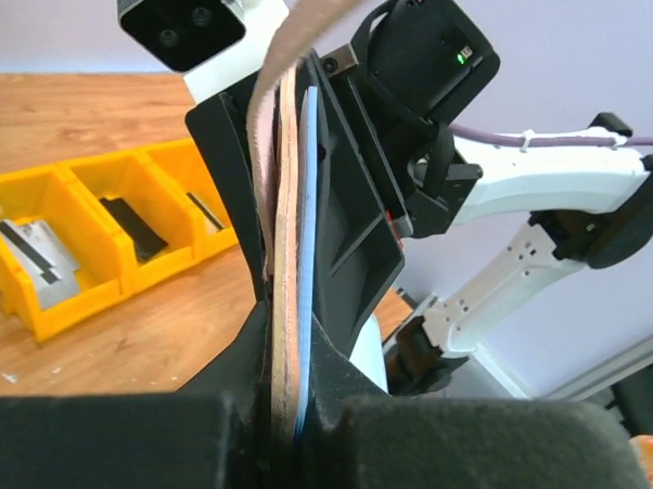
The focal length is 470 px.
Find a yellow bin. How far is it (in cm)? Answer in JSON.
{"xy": [150, 176], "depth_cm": 64.0}
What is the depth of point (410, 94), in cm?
25.1
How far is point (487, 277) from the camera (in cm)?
53.7
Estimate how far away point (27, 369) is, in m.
0.466
